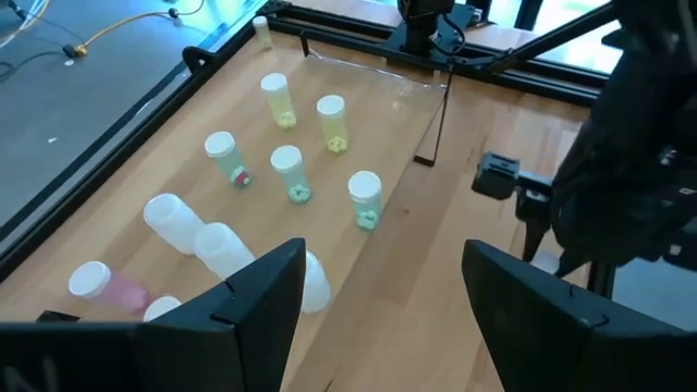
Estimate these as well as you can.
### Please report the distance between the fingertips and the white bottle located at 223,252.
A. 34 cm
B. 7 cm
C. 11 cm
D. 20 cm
D

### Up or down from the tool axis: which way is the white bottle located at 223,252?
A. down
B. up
A

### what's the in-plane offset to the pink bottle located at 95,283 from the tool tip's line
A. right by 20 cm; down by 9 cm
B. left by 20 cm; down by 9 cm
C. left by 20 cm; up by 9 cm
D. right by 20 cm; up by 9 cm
B

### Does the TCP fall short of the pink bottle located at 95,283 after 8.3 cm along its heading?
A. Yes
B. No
A

